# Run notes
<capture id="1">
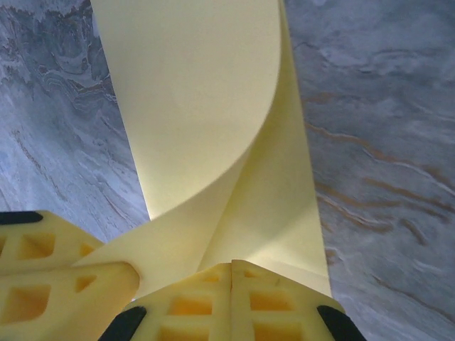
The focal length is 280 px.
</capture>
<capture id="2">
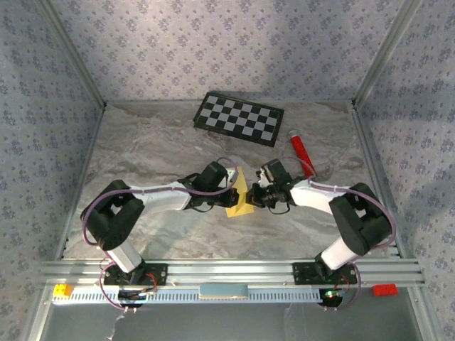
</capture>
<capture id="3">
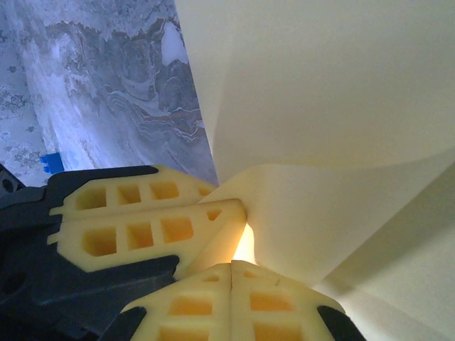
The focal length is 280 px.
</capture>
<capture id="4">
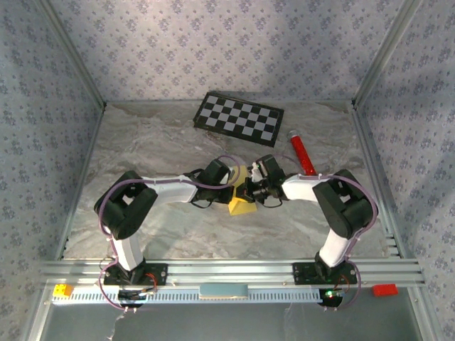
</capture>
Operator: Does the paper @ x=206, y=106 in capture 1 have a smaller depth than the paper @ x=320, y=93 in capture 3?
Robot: No.
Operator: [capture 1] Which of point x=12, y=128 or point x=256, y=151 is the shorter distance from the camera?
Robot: Point x=256, y=151.
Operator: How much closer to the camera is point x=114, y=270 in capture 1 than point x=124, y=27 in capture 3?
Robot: 6.2 centimeters.
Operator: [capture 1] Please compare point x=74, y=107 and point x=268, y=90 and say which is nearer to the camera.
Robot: Point x=268, y=90.
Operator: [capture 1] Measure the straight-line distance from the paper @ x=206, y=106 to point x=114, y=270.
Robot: ~6.8 centimeters.
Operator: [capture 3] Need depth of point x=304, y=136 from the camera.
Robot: ~8.2 centimeters.
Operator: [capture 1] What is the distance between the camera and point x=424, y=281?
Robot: ~7.6 centimeters.
